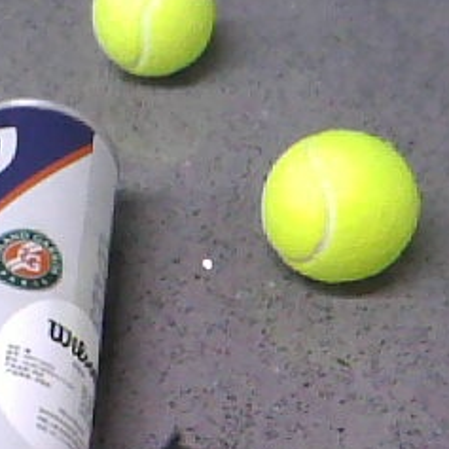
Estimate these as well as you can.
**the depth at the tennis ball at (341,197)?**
Roughly 14.9 in.

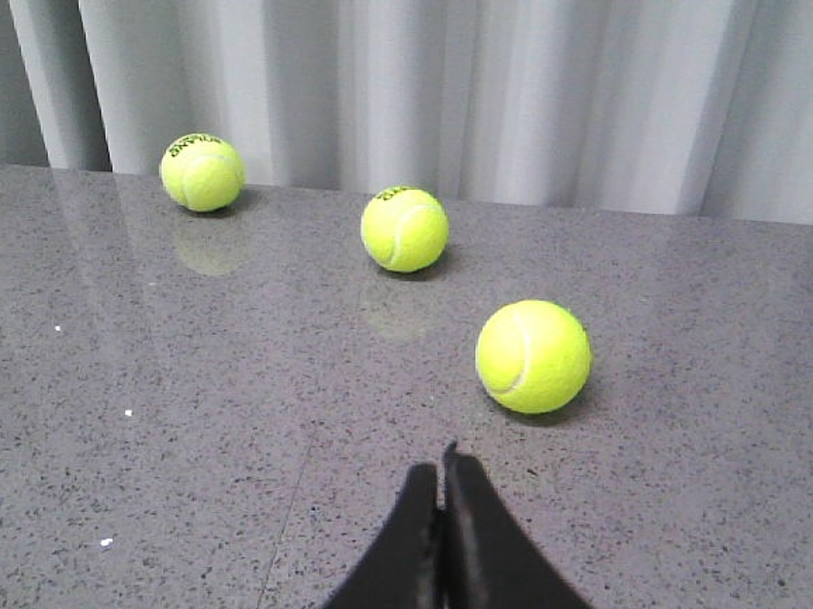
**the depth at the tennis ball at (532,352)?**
Roughly 14.9 in.

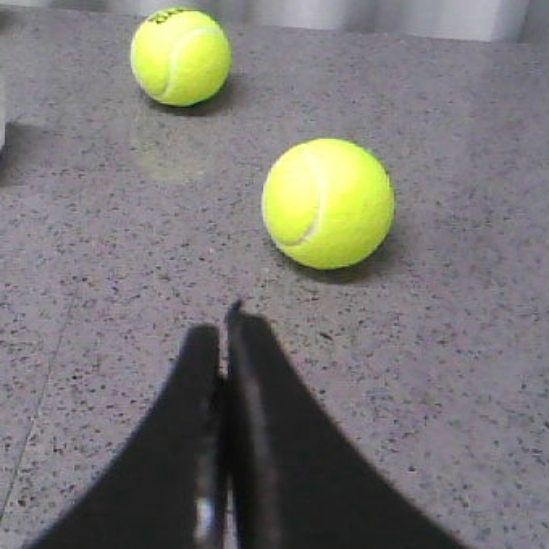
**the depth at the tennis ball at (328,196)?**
Roughly 14.9 in.

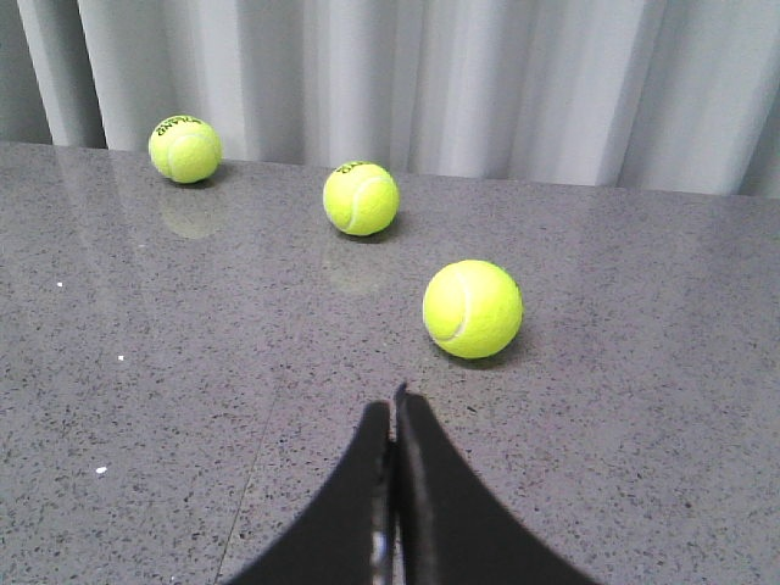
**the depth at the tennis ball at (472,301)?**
Roughly 14.9 in.

